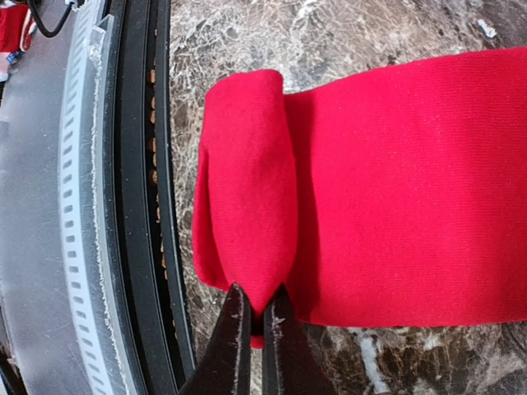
Only counting the approach direction, the black edge rail at x=165, y=176 is forward of the fingertip plane by 5.9 cm.
The sideways correction needed to align the end effector with the black edge rail at x=165, y=176 is 4.3 cm to the left.
The fingertips would draw level with the red fabric at x=368, y=191 after a forward move of 1.6 cm.
The lateral offset of the red fabric at x=368, y=191 from the gripper fingertips is 3.1 cm to the right.
